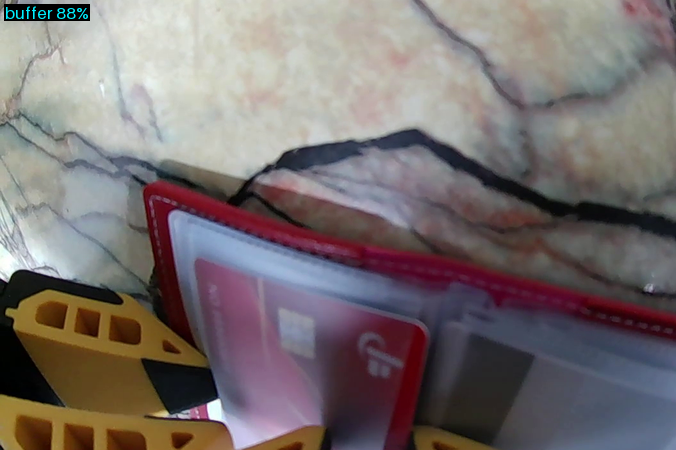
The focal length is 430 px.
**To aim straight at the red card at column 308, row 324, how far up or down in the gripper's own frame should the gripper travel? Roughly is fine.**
up 24 millimetres

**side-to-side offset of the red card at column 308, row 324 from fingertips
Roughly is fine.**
left 15 millimetres

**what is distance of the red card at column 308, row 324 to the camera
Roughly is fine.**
about 83 millimetres

